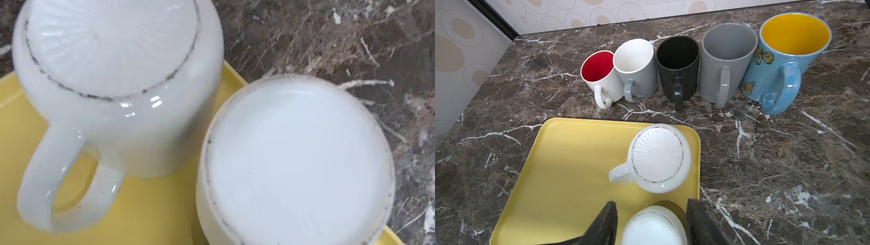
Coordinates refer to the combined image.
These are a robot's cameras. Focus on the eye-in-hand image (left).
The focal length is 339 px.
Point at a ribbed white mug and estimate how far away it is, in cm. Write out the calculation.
Location: (114, 60)
Opposite edges: (26, 94), (217, 88)
Span in pixels = sqrt((217 - 26)**2 + (94 - 88)**2) = 191 px
Physical span ~ 7.8 cm
Depth = focal length * physical span / span in pixels = 339 * 7.8 / 191 = 13.8 cm
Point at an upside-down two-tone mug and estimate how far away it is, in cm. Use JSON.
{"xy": [293, 173], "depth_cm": 11.5}
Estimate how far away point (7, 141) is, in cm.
21.4
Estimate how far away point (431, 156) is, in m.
0.241
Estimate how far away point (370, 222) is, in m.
0.112
